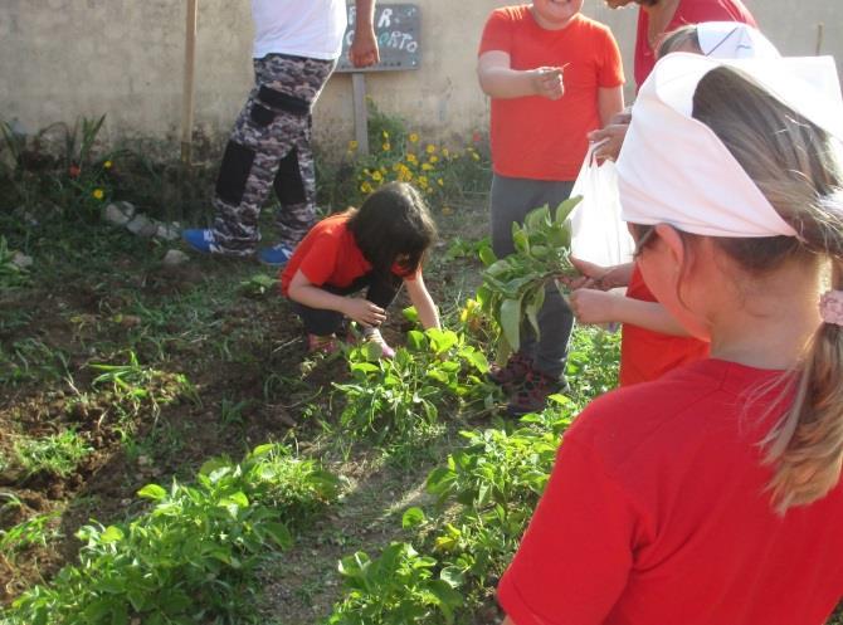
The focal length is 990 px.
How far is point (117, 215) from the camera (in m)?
5.535
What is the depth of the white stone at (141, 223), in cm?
548.8
